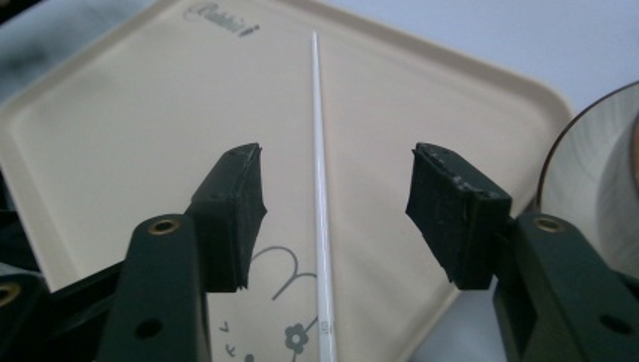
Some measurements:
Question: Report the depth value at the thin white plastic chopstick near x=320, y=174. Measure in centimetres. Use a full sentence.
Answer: From the lens, the thin white plastic chopstick near x=320, y=174 is about 19.1 cm away.

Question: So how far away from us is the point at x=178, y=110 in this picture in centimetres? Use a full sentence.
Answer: From the viewpoint of this photo, the point at x=178, y=110 is 25.4 cm away.

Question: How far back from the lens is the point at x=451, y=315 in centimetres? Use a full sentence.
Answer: Seen from the camera, the point at x=451, y=315 lies at a depth of 13.8 cm.

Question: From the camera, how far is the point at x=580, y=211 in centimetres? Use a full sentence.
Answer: Measured from the camera, the point at x=580, y=211 is 13.0 cm away.

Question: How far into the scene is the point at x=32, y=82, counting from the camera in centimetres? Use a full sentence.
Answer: In this image, the depth of the point at x=32, y=82 is roughly 34.0 cm.

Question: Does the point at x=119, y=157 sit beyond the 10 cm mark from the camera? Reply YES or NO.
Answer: YES

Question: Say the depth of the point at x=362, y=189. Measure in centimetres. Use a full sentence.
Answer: The depth of the point at x=362, y=189 is 18.0 cm.

